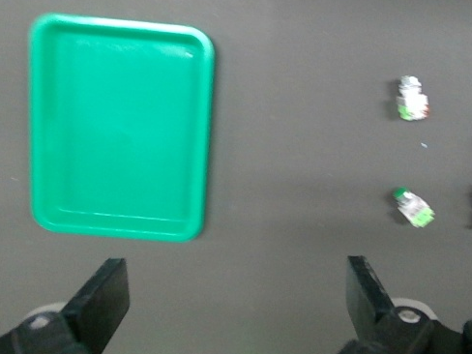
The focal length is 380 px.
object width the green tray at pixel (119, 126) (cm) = 27
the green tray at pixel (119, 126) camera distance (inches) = 23
